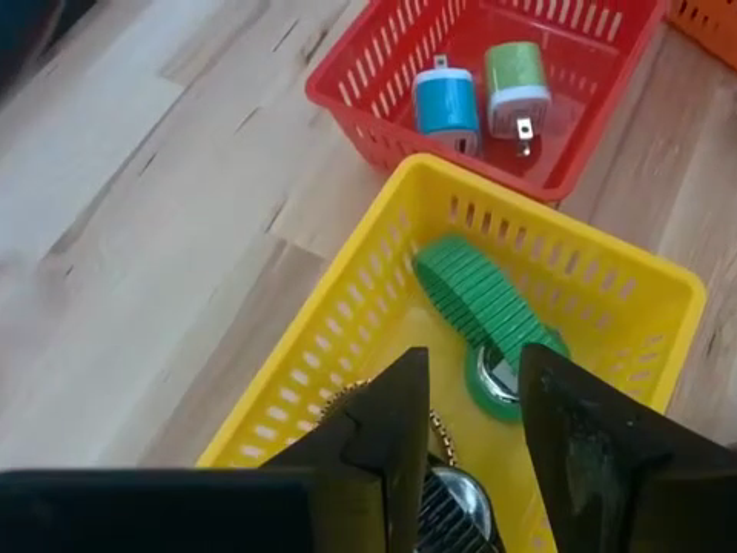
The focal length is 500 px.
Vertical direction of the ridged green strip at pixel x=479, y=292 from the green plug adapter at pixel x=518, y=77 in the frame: down
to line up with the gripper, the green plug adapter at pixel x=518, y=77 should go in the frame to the left.
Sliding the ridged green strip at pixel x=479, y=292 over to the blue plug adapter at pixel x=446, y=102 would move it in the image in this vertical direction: up.
